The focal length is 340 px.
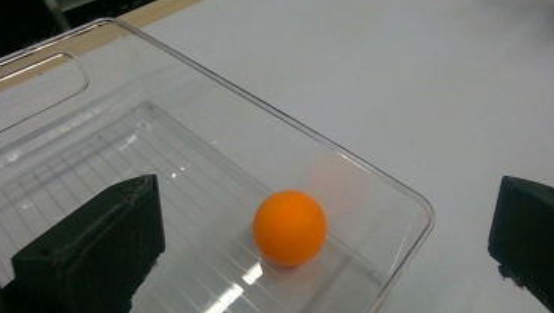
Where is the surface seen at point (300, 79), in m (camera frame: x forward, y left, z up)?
(0.312, -0.022, 0.072)

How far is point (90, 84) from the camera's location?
32.7cm

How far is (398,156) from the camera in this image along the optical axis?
243 millimetres

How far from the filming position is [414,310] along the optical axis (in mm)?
172

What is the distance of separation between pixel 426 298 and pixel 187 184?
16.8 centimetres

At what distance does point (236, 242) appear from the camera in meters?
0.205

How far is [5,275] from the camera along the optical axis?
20.2 centimetres

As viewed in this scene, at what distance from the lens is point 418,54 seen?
1.080ft

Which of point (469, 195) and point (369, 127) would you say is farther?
point (369, 127)

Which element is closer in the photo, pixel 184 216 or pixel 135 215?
pixel 135 215

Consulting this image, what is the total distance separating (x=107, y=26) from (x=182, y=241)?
16.0 centimetres

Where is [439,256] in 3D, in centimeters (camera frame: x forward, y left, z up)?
(19.0, -9.6, -5.9)

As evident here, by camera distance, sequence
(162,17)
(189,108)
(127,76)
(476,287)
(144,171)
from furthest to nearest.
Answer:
(162,17), (127,76), (189,108), (144,171), (476,287)

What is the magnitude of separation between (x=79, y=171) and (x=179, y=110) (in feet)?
0.294

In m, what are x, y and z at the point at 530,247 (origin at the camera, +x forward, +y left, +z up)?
(0.071, -0.057, -0.020)

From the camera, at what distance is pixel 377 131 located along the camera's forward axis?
0.261 meters

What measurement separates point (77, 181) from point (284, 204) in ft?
0.542

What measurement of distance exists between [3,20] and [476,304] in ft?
4.654

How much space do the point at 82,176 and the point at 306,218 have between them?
6.97 inches

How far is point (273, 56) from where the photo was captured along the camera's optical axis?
341mm

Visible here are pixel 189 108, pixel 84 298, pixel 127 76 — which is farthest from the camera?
pixel 127 76

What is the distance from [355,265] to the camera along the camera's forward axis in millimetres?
190

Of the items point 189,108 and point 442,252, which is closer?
point 442,252
